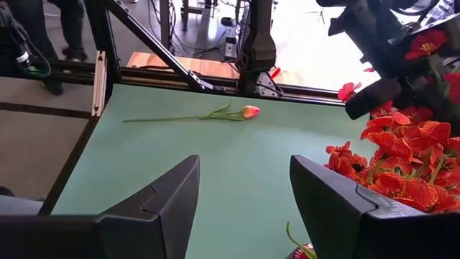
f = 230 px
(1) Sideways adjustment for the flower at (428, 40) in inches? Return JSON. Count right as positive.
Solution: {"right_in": 8.4}
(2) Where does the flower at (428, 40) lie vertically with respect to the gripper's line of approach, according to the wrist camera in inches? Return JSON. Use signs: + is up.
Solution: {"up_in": 2.2}
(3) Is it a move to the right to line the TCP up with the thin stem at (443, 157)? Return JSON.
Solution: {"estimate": true}
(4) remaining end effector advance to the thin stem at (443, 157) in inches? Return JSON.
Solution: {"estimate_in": 1.9}
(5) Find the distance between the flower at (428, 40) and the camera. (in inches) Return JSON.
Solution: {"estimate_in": 10.2}
